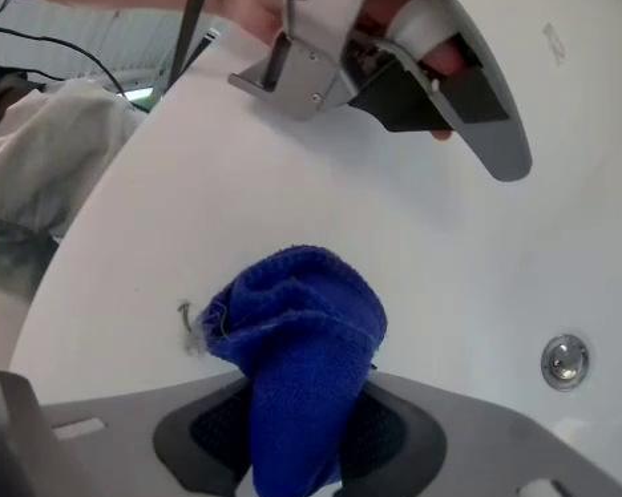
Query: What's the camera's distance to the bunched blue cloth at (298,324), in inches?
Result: It's 2.7 in away.
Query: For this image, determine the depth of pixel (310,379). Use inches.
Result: It's about 2.4 in away.
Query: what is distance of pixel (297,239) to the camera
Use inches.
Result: Approximately 6.6 in.
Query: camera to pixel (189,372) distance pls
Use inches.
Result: That's 5.2 in.
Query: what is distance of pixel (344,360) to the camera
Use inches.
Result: Depth: 2.6 in.
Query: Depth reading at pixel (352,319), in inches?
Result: Close to 3.2 in.
